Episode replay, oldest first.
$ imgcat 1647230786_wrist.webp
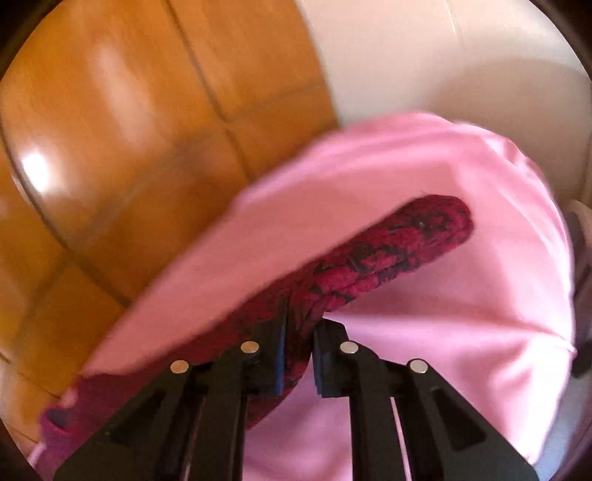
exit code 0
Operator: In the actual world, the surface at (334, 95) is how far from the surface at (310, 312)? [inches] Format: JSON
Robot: {"answer_in": 24.5}
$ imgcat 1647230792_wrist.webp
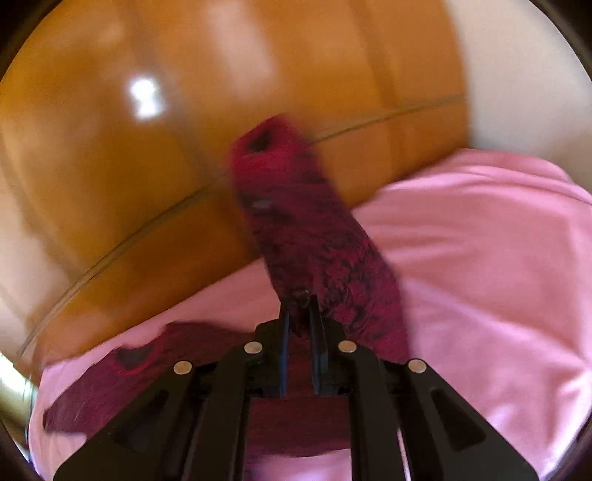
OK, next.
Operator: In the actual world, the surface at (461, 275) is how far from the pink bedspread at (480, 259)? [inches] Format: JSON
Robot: {"answer_in": 1.7}
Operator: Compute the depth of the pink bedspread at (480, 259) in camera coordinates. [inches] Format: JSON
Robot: {"answer_in": 9.0}
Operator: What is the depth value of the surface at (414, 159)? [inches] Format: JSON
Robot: {"answer_in": 17.9}
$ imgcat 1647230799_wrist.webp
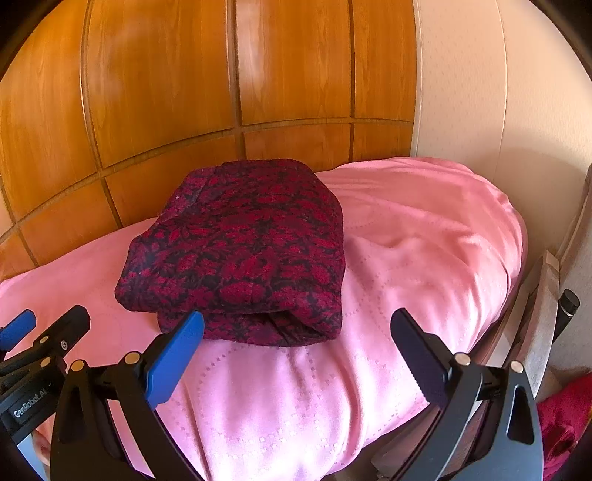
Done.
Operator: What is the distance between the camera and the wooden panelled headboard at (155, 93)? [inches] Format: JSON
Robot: {"answer_in": 14.0}
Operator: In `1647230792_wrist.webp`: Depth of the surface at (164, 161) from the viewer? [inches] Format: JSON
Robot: {"answer_in": 11.7}
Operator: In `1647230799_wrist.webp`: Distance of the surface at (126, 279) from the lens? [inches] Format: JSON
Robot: {"answer_in": 5.5}
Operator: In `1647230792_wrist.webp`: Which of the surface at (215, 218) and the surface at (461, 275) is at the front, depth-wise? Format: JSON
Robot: {"answer": "surface at (461, 275)"}
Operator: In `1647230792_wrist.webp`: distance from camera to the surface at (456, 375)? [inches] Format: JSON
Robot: {"answer_in": 6.0}
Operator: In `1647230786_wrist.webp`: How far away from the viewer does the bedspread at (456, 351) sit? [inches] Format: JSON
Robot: {"answer_in": 5.7}
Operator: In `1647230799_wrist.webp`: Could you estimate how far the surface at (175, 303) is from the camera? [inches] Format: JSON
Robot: {"answer_in": 5.6}
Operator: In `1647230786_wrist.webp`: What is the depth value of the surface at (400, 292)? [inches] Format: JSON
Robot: {"answer_in": 8.2}
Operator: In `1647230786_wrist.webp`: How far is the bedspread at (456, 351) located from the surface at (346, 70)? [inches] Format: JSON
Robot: {"answer_in": 23.9}
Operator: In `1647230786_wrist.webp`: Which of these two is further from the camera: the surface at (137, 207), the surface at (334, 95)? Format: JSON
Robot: {"answer": "surface at (334, 95)"}
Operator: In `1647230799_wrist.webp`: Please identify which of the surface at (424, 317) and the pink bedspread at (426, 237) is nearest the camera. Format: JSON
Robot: {"answer": "surface at (424, 317)"}
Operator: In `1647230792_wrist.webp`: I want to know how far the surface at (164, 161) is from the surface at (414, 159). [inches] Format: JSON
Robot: {"answer_in": 20.3}
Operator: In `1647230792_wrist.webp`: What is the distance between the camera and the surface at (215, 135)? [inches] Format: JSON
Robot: {"answer_in": 12.1}
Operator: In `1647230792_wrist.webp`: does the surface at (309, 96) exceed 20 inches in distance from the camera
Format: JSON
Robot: {"answer": false}
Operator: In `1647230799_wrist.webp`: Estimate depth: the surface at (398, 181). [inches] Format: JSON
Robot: {"answer_in": 20.2}
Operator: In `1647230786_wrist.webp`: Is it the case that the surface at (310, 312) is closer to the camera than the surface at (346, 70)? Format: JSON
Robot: {"answer": true}
